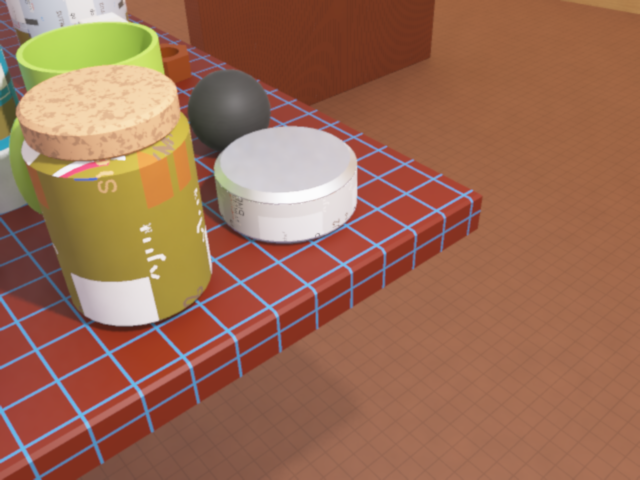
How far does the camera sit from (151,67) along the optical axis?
14.16 inches

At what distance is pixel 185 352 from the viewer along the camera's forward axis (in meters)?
0.315

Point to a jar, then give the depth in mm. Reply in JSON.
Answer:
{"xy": [118, 191], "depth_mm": 276}

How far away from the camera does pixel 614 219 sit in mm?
1517

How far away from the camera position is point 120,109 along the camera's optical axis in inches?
10.81

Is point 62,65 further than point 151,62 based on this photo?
Yes

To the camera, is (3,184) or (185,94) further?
(185,94)

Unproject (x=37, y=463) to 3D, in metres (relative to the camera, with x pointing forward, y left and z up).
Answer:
(0.274, 0.118, -0.093)

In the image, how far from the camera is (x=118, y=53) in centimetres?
40.3

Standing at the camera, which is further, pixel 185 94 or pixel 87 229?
pixel 185 94

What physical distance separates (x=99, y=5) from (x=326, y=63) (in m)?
1.534

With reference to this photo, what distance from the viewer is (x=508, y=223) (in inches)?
59.63

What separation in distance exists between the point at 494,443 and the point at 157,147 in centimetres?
91.8

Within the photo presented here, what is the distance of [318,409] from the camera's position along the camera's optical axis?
43.70 inches

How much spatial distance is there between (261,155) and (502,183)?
135.3 centimetres

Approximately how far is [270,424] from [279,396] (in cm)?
5.9

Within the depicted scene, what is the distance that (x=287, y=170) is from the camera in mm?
378

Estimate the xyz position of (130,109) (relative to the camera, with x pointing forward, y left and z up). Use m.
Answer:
(0.274, 0.079, 0.054)
